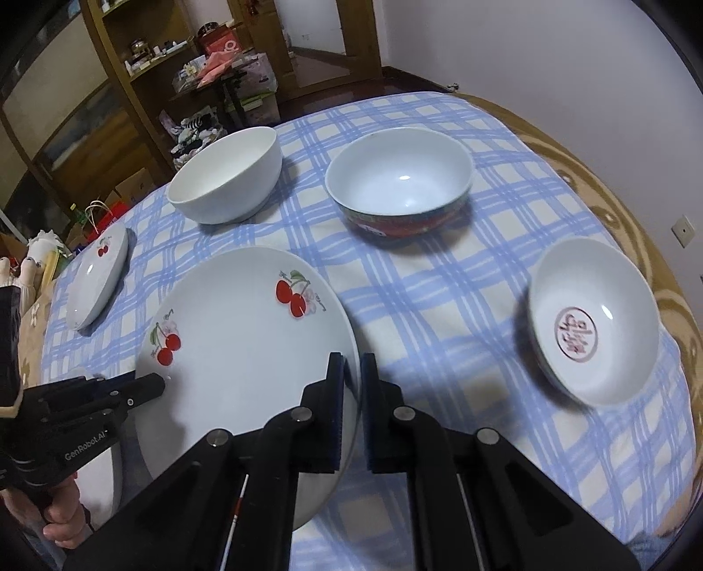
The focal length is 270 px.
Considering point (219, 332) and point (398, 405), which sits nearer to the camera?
point (398, 405)

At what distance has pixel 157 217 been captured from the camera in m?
0.310

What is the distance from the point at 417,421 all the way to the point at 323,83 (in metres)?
2.107

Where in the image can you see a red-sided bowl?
(400,185)

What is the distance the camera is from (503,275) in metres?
0.186

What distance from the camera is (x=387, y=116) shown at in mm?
316

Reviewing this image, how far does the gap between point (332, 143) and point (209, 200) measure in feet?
0.558

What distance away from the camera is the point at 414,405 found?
0.149m

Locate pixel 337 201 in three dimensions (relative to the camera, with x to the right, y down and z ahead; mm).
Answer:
(-9, -62, 180)

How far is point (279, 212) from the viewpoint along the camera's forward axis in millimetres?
260

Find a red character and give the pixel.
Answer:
(593, 321)

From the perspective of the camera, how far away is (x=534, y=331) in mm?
121

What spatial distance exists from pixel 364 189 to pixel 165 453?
26.4cm

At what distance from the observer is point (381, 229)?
0.596 feet

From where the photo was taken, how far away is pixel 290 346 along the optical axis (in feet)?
0.523

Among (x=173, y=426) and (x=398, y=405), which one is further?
(x=173, y=426)

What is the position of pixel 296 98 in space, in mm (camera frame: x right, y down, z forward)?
(-387, -1375, 1545)

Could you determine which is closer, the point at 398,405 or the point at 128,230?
the point at 398,405

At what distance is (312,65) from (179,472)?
83.21 inches
